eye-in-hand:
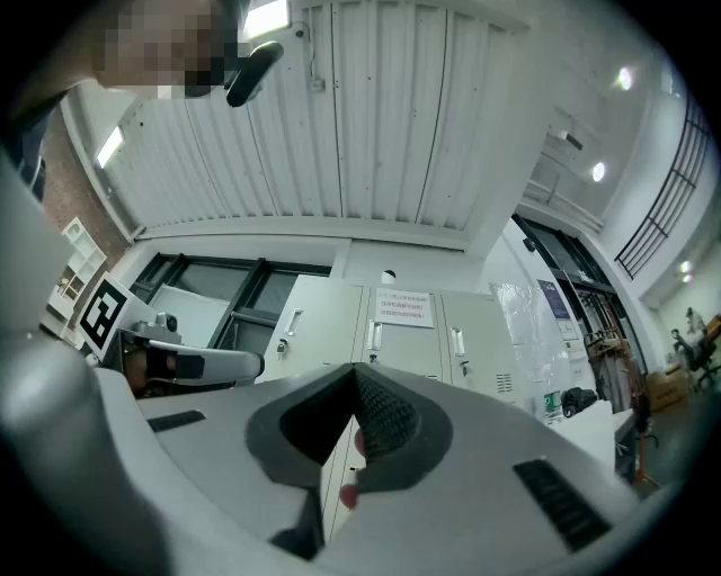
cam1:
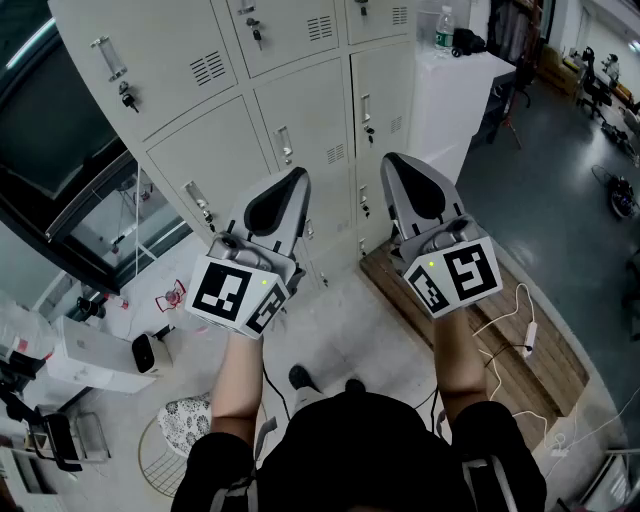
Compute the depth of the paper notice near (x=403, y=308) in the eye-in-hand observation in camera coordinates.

0.621 m.

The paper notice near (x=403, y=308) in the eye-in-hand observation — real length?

0.215 m.

